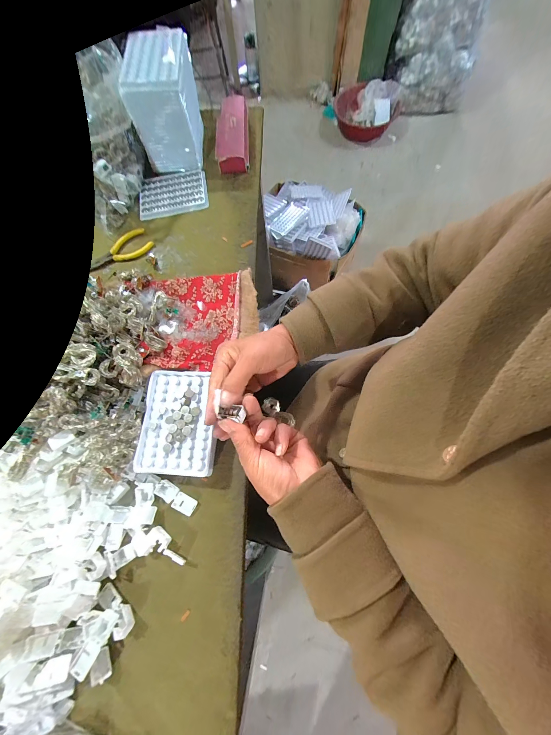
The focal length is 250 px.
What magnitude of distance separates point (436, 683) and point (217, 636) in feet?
0.713

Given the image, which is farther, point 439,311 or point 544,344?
point 439,311

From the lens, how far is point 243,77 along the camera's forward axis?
5.335 feet

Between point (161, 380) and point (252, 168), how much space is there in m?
0.427

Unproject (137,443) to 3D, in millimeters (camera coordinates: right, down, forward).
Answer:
(-175, 97, 322)

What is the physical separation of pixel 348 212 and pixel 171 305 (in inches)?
29.87

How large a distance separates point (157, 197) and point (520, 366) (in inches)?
22.37

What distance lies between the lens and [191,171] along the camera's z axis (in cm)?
47.2

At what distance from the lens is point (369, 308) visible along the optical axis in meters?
0.294

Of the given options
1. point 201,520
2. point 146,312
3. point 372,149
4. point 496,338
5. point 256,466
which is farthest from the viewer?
point 372,149

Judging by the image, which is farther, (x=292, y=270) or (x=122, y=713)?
(x=292, y=270)

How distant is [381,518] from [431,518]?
46 millimetres

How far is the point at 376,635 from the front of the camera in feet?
0.668

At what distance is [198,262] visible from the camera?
1.416 feet

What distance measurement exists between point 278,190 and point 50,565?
1183mm

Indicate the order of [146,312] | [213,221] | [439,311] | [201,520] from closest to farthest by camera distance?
[439,311] → [201,520] → [146,312] → [213,221]

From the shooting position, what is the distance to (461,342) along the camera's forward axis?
0.174 m

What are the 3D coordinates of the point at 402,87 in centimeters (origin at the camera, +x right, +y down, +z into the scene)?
(62.5, -137.5, 125.1)

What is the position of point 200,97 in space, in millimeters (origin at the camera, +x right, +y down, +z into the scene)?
(-491, -1770, 1669)

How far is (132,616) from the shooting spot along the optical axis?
28.3cm

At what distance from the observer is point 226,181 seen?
18.65 inches

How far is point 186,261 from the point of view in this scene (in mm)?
432

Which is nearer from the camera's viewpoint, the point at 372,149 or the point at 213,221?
the point at 213,221
